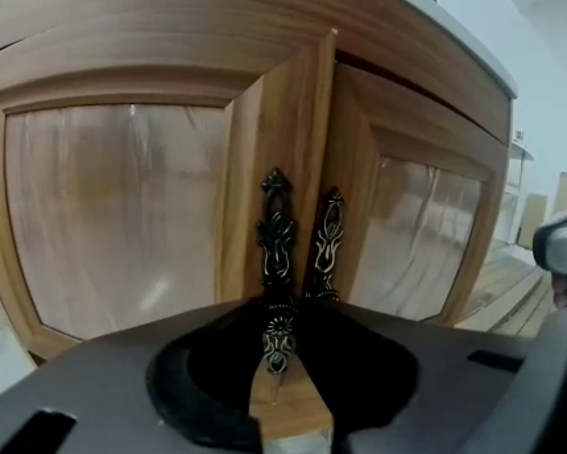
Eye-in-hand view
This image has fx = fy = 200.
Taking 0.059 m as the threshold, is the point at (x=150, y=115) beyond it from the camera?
Yes
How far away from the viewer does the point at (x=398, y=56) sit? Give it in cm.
Roughly 9.8 cm.
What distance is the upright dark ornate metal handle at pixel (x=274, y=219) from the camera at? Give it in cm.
It's about 10.1 cm away.
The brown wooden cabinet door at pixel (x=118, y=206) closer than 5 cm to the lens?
No
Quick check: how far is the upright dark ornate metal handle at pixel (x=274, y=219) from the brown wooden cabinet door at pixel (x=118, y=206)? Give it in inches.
Straight line: 3.9 in.
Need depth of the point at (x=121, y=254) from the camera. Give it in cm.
It's roughly 11.1 cm from the lens.
